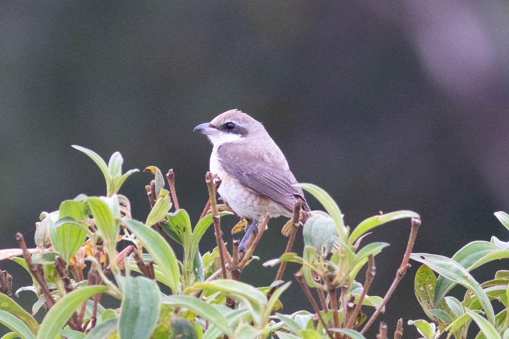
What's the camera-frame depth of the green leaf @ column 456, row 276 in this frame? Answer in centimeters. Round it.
Depth: 59 cm.
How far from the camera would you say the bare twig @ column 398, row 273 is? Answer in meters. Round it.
The camera is 0.59 m from the bare twig @ column 398, row 273.
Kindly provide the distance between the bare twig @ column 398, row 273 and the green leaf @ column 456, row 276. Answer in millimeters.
Around 37 mm, point to point.
